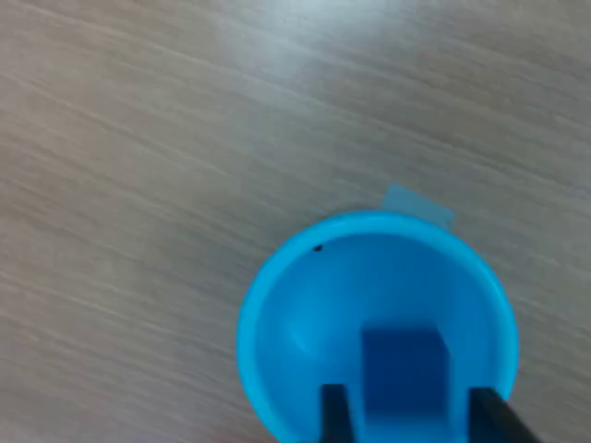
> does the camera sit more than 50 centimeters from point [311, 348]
no
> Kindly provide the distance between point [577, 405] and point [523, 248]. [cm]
about 8.2 centimeters
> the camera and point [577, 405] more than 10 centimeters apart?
yes
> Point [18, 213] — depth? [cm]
about 28.6 centimeters
